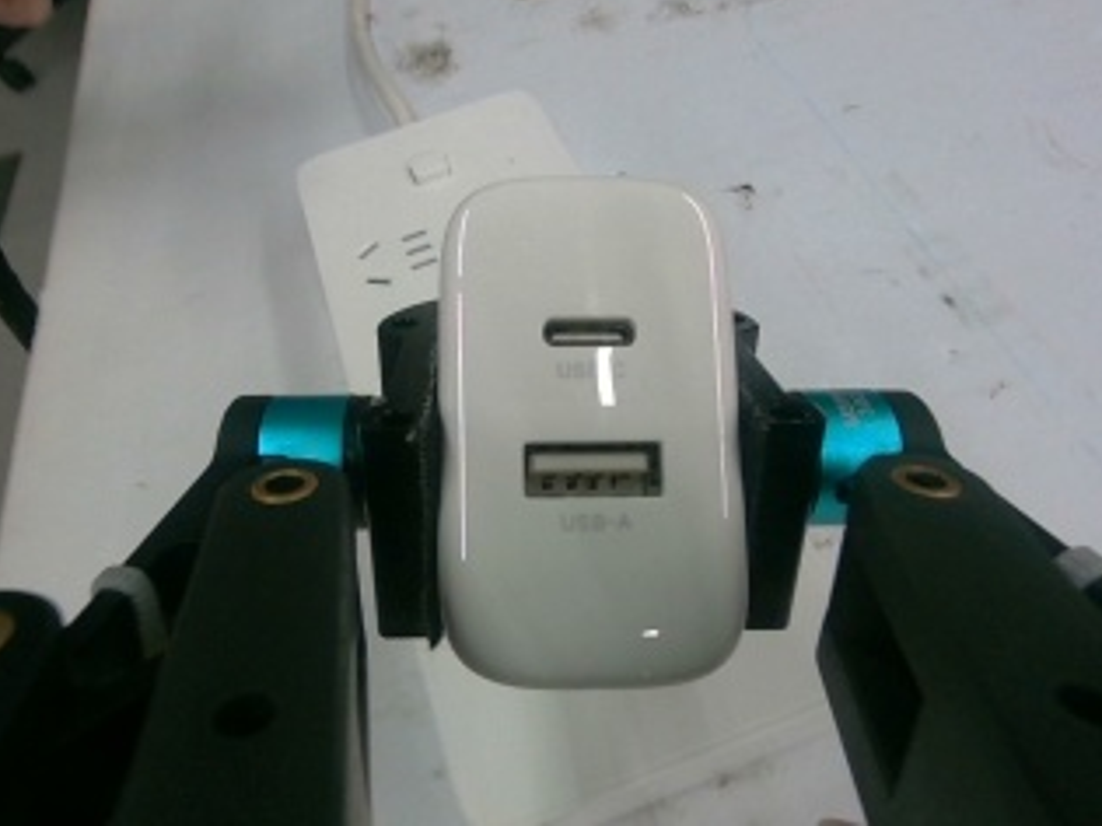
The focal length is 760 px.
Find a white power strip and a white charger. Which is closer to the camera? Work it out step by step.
White power strip: pixel (383, 187), depth ≈ 24.7 cm
White charger: pixel (589, 502), depth ≈ 8.4 cm
Compare the depths: 8.4 < 24.7
Answer: white charger
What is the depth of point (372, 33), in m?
0.357
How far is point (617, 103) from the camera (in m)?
0.300
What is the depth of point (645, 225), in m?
0.093
